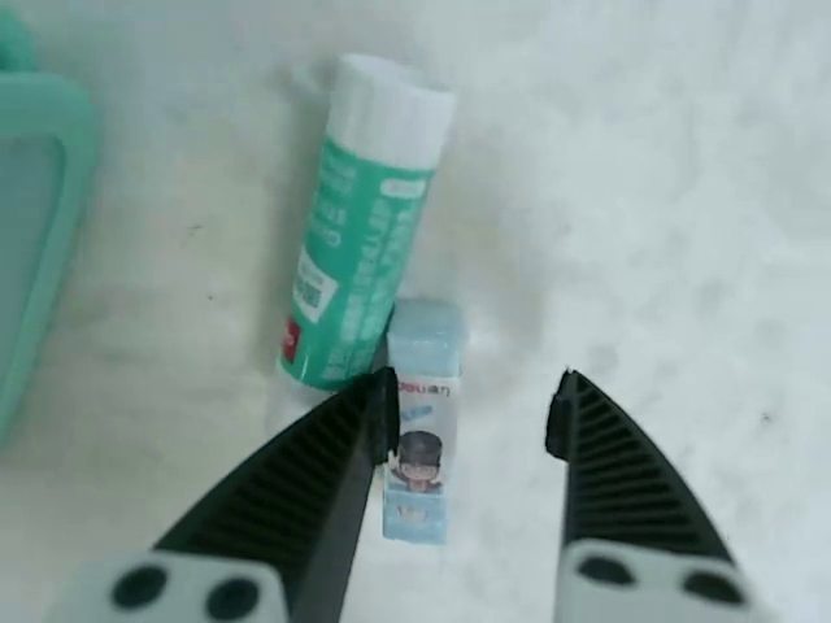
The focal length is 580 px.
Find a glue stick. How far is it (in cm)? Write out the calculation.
Pixel: (359, 279)
Edges: (302, 242), (406, 264)
Size in pixels = sqrt((406 - 302)^2 + (264 - 242)^2) = 106 px
Real size ≈ 2.2 cm
Distance from the camera = focal length * real size / size in pixels = 580 * 2.2 / 106 = 12.0 cm
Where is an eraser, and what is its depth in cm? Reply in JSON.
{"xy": [418, 448], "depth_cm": 13.4}
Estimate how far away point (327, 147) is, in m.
0.111
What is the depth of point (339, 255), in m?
0.117
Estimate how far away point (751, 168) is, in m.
0.120
